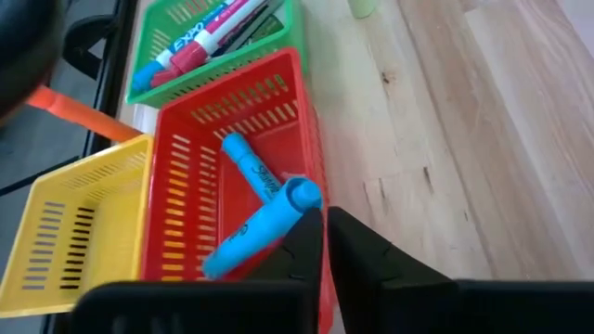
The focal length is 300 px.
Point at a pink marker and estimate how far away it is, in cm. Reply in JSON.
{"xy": [188, 59], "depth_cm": 21.5}
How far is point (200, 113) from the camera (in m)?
0.218
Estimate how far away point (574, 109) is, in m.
0.152
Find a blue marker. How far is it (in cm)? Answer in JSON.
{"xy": [273, 221], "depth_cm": 13.2}
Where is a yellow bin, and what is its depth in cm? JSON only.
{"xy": [75, 253], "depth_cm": 27.4}
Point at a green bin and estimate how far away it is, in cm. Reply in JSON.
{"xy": [172, 17], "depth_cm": 28.7}
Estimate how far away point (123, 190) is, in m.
0.281
